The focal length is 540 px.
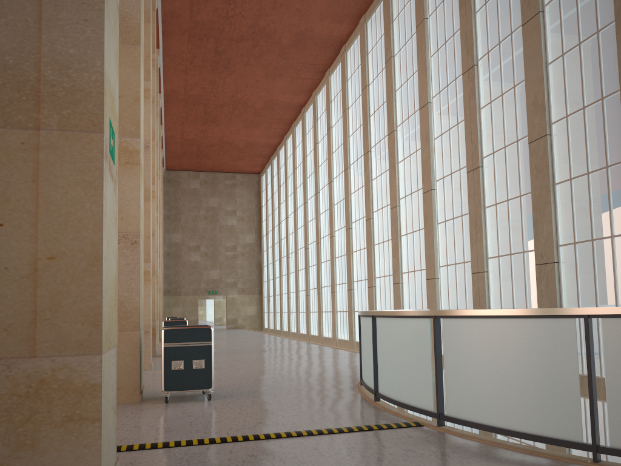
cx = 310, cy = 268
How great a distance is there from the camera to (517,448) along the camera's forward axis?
22.1 ft

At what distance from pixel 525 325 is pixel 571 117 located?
9.45 metres

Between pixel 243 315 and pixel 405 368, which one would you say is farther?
pixel 243 315

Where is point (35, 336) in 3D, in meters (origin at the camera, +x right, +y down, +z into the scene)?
(-2.46, 0.61, 4.79)

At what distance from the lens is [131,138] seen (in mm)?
11526

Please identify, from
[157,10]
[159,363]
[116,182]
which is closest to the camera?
[116,182]

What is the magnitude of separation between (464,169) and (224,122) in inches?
1147

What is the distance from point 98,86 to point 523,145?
13760 millimetres

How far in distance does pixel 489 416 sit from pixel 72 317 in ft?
17.7

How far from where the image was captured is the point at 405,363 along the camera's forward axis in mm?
9049

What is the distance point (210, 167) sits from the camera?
2267 inches

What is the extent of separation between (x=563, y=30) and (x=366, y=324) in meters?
9.78

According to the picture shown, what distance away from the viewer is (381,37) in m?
26.4

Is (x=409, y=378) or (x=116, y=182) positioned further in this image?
(x=409, y=378)

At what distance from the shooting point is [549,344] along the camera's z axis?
6542 mm

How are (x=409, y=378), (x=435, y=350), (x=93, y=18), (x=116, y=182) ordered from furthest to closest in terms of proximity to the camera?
1. (x=409, y=378)
2. (x=435, y=350)
3. (x=116, y=182)
4. (x=93, y=18)

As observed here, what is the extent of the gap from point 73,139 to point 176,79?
33.4 m

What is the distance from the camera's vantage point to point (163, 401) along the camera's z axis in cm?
1117

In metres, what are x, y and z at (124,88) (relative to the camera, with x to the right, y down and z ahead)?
(-4.02, -3.86, 11.57)

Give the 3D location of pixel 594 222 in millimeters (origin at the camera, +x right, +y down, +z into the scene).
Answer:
(6995, -1115, 13240)

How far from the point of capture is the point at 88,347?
191 inches

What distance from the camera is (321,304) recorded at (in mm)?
36598

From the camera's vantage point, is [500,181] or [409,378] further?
[500,181]
